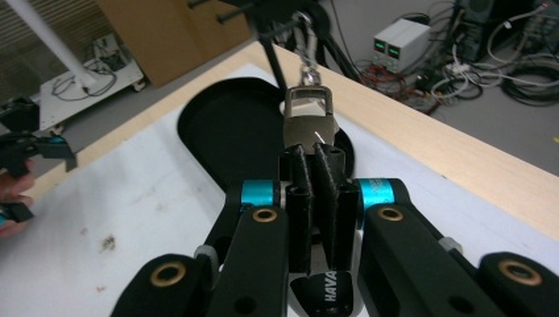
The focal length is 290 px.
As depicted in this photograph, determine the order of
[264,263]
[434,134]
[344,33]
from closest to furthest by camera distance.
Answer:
[264,263]
[434,134]
[344,33]

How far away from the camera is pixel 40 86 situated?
6.633 ft

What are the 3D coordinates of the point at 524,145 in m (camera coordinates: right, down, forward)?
(0.869, -0.043, 1.011)

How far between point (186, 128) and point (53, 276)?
0.251 meters

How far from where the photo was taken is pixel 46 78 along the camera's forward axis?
6.641 ft

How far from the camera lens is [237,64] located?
58.3 cm

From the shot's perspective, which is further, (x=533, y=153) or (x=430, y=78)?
(x=430, y=78)

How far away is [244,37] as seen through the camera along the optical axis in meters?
1.944

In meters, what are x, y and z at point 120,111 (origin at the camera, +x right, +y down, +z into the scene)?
(-0.972, -0.283, 1.744)

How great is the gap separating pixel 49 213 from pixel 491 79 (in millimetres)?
1539

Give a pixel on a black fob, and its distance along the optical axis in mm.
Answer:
(328, 297), 90 mm

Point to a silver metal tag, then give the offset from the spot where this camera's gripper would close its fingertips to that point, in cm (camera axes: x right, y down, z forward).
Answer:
(310,126), offset (0.8, -2.4, 4.7)

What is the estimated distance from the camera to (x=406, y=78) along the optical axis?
4.459 feet

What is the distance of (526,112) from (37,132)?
2.600m

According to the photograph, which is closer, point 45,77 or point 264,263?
point 264,263

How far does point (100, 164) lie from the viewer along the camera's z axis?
0.459 metres

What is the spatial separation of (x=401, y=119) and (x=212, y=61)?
1.718 meters

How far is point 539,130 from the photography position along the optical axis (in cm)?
103.1

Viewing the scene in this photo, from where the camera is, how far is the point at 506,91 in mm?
1161
